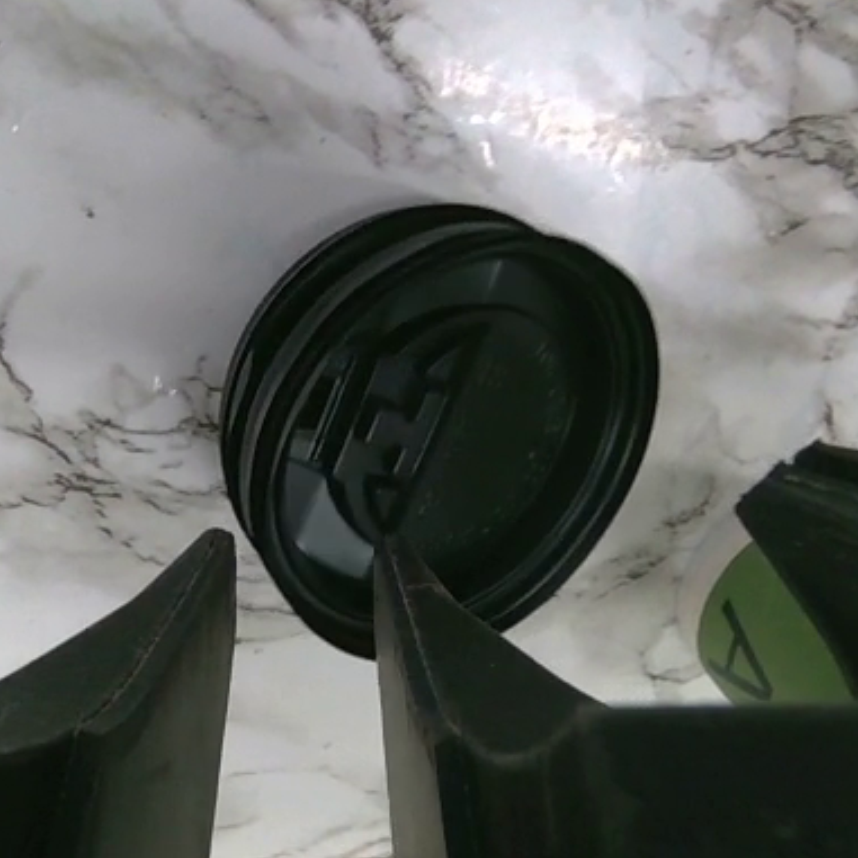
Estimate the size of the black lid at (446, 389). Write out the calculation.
Actual size ≈ 9.0 cm
Endpoints: (323, 636), (527, 229)
Size in the image = √((527 - 323)² + (636 - 229)²) = 455 px
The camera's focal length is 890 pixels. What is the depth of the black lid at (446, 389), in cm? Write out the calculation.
Distance = focal length · actual size / size in the image = 890 · 9.0 / 455 = 17.6 cm
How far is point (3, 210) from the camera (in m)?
0.168
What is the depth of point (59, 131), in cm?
16.5
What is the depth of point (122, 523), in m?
0.203
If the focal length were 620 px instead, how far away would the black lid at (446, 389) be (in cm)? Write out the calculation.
Distance = focal length · actual size / size in the image = 620 · 9.0 / 455 = 12.3 cm
